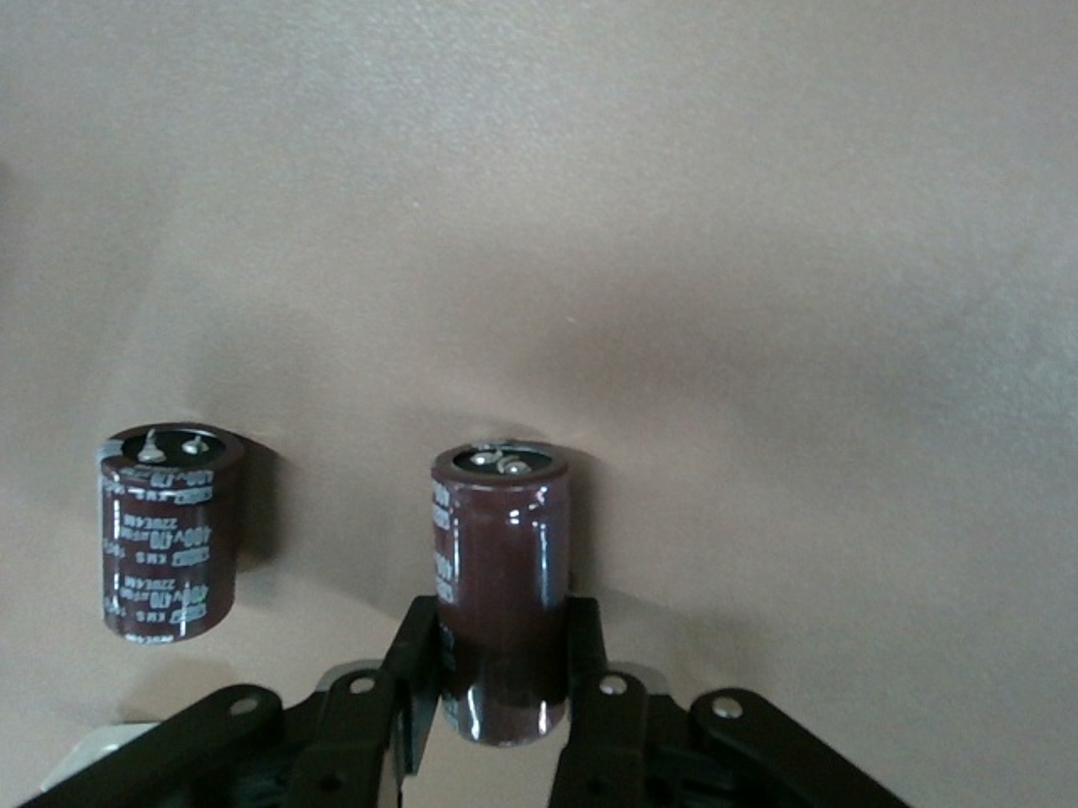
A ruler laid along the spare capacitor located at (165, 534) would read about two inches.
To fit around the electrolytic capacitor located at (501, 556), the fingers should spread one inch.
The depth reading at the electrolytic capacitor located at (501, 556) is five inches.
